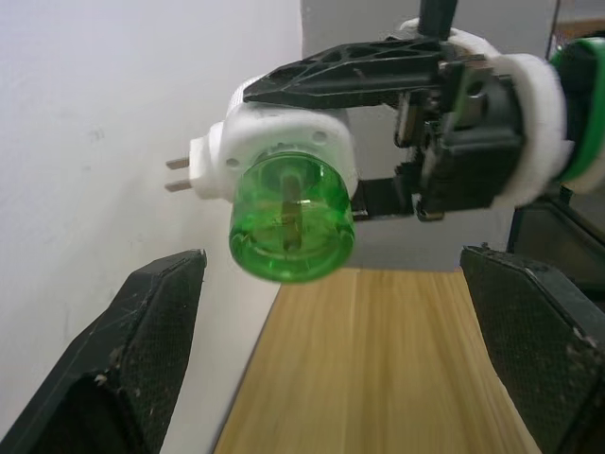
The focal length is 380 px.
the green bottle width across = 1.5in.
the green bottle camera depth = 4.6in.
